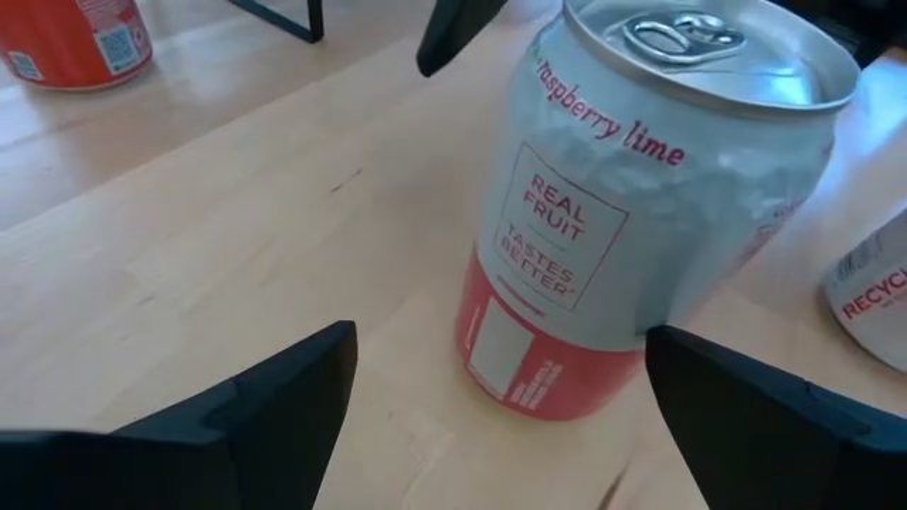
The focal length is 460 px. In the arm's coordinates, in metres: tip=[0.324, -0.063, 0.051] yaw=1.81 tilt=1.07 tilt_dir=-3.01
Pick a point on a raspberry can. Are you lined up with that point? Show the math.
Raspberry can: pixel (638, 213)
Spot straight below the gripper: (456, 430)
Offset right in the image ≈ 0.015 m
Offset up in the image ≈ 0.003 m
Image right, in the arm's axes = (cos(yaw), sin(yaw)) = (cos(1.81), sin(1.81)) = (-0.237, 0.972)
Image up, in the arm's axes = (-sin(yaw), cos(yaw)) = (-0.972, -0.237)
Move = offset right × image right + offset up × image up = 0.015 × (-0.237, 0.972) + 0.003 × (-0.972, -0.237) = (-0.006, 0.014) m
Target = tip + move = (0.324, -0.063) + (-0.006, 0.014) = (0.318, -0.049) m
Distance to move = √((-0.006)² + 0.014²) = 0.015 m
Lined up (within 0.02 m)? 0.015 < 0.02, so yes
